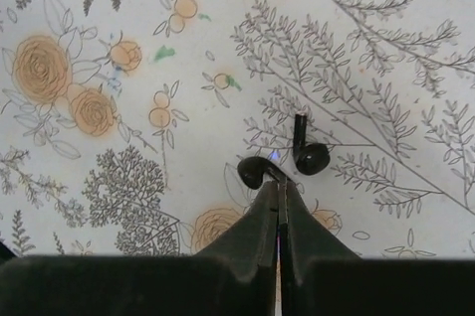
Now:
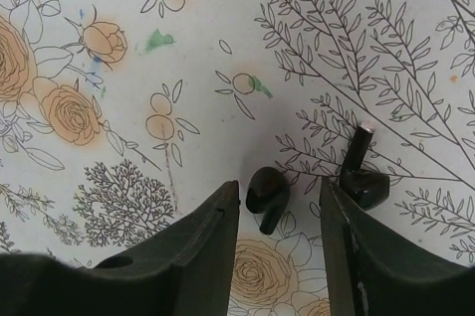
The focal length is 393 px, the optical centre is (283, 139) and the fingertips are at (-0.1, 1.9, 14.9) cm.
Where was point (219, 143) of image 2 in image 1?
[202, 127]
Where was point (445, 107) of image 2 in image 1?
[358, 91]
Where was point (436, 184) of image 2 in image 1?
[358, 149]
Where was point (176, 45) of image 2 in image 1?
[176, 55]
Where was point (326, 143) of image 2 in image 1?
[279, 122]
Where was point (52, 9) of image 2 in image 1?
[90, 34]
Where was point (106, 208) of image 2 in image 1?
[109, 189]
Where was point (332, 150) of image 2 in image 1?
[283, 127]
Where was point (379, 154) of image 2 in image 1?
[317, 128]
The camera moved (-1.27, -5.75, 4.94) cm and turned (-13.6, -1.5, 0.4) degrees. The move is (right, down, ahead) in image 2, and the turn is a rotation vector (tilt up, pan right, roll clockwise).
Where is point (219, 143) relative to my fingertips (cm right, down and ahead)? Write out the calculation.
Same point in image 1: (202, 127)
Lens distortion: small
Without the rotation = (202, 127) rotated by (13.6, 1.5, -0.4) degrees = (210, 32)
Disparity in y = 32 - 143 = -111 px
Pixels from centre = 32 - 139 = -107 px
Depth = (focal length · move down - pixels from centre · move ahead) / disparity = (393 · (-5.75) - (-107) · 4.94) / (-111) = (-2259.75 - (-528.58)) / (-111) = -1731.17 / (-111) = 15.6 cm
Right of the camera = (x - centre x) · depth / focal length = (219 - 283) · 15.6 / 393 = -2.5 cm
Down from the camera = (y - centre y) · depth / focal length = (143 - 139) · 15.6 / 393 = 0.2 cm
From the fingertips = (right, down, depth) - fingertips = (-2.5, 0.2, 15.6) - (-0.1, 1.9, 14.9) = (-2.4, -1.7, 0.7) cm
Between the fingers? no
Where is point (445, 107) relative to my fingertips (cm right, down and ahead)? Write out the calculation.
Same point in image 1: (358, 91)
Lens distortion: small
Without the rotation = (358, 91) rotated by (13.6, 1.5, -0.4) degrees = (373, -10)
Disparity in y = -10 - 107 = -117 px
Pixels from centre = -10 - 139 = -149 px
Depth = (focal length · move down - pixels from centre · move ahead) / disparity = (393 · (-5.75) - (-149) · 4.94) / (-117) = (-2259.75 - (-736.06)) / (-117) = -1523.69 / (-117) = 13.0 cm
Right of the camera = (x - centre x) · depth / focal length = (445 - 283) · 13.0 / 393 = 5.4 cm
Down from the camera = (y - centre y) · depth / focal length = (107 - 139) · 13.0 / 393 = -1.1 cm
From the fingertips = (right, down, depth) - fingertips = (5.4, -1.1, 13.0) - (-0.1, 1.9, 14.9) = (5.5, -3.0, -1.9) cm
Between the fingers? no
